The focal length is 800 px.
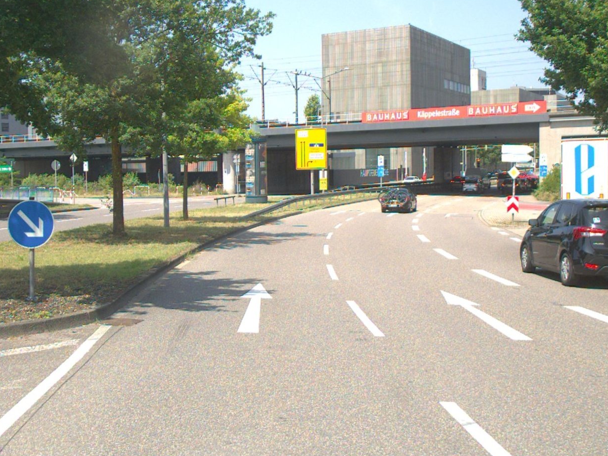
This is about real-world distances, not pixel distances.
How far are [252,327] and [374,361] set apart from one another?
2169 millimetres

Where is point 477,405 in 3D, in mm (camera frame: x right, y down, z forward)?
(1343, 1312, 6395)

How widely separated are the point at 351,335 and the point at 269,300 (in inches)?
119

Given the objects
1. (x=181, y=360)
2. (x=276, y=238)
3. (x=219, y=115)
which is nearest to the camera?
(x=181, y=360)

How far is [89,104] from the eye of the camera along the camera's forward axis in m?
18.9

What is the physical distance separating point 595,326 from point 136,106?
15984 mm

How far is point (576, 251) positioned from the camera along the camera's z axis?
15.3 m

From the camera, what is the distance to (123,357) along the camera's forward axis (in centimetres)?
778

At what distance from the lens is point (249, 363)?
762 cm

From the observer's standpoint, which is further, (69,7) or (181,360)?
(69,7)

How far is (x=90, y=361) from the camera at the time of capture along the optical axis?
7575 millimetres

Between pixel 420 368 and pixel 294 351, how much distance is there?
1.33 metres

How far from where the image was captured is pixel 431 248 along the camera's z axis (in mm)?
23752

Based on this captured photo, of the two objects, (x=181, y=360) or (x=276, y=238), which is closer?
(x=181, y=360)

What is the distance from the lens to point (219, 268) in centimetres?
1657

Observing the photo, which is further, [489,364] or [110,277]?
[110,277]

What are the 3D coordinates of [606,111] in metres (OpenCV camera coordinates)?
(9.18, -3.39, 24.99)

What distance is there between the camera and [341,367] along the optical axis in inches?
298

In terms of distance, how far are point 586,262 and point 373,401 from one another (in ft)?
31.3

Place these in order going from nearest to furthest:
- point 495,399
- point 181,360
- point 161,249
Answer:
1. point 495,399
2. point 181,360
3. point 161,249

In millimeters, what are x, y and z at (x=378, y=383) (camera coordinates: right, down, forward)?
(635, 1266, 6978)

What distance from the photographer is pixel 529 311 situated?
11716mm

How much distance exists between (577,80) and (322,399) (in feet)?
54.9
